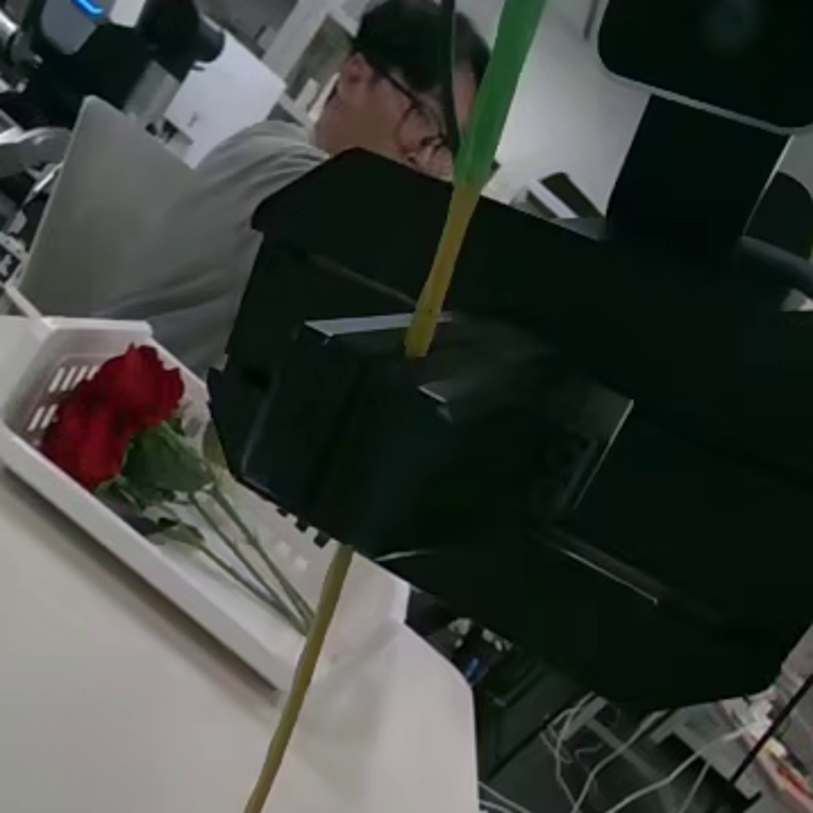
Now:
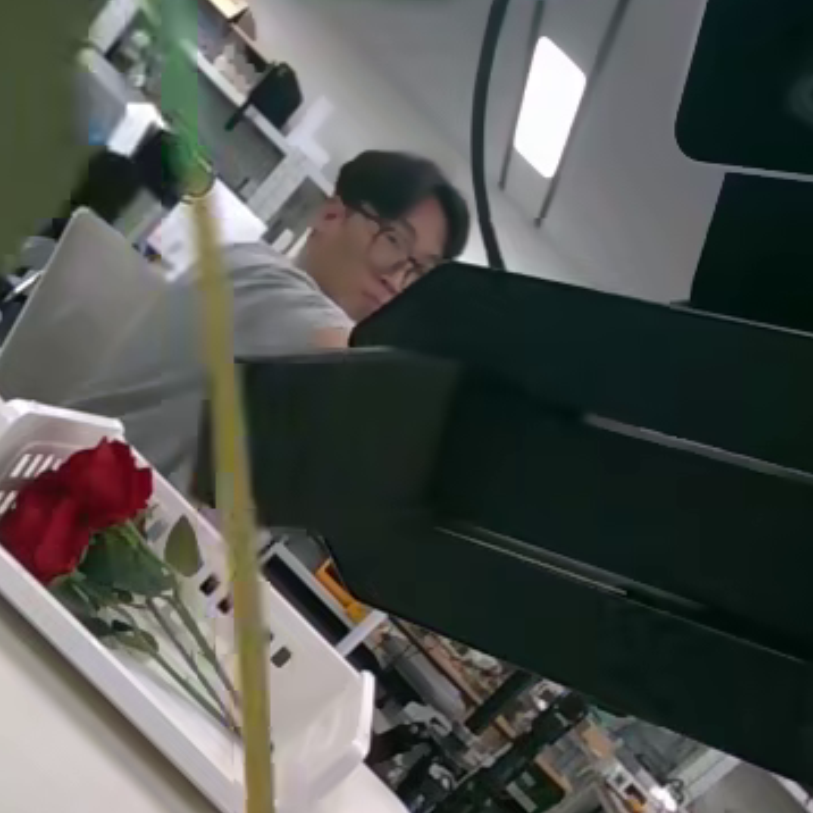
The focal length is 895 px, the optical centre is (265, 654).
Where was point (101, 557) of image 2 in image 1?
[141, 460]
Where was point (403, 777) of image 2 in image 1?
[459, 644]
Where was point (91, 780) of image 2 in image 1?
[151, 665]
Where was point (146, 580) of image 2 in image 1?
[186, 477]
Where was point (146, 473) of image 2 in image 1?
[175, 373]
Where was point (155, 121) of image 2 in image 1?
out of view
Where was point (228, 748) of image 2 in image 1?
[275, 626]
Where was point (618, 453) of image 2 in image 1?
moved
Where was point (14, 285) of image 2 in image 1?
[34, 181]
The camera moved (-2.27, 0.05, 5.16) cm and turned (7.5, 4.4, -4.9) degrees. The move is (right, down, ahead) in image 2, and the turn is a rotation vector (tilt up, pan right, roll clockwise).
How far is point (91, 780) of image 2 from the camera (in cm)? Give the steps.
Match in image 1: (151, 665)
Lens distortion: small
Without the rotation = (151, 665) rotated by (-7.5, -4.4, 4.9) degrees = (73, 771)
Disparity in x = 73 - 91 = -18 px
Pixels from centre = 73 - 265 = -192 px
Depth = (focal length * move right - pixels from centre * move ahead) / disparity = (895 * (-2.27) - (-192) * 5.16) / (-18) = (-2031.65 - (-990.72)) / (-18) = -1040.93 / (-18) = 57.8 cm
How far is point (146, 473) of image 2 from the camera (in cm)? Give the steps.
Match in image 1: (175, 373)
Lens distortion: small
Without the rotation = (175, 373) rotated by (-7.5, -4.4, 4.9) degrees = (128, 486)
Disparity in x = 128 - 146 = -18 px
Pixels from centre = 128 - 265 = -137 px
Depth = (focal length * move right - pixels from centre * move ahead) / disparity = (895 * (-2.27) - (-137) * 5.16) / (-18) = (-2031.65 - (-706.92)) / (-18) = -1324.73 / (-18) = 73.6 cm
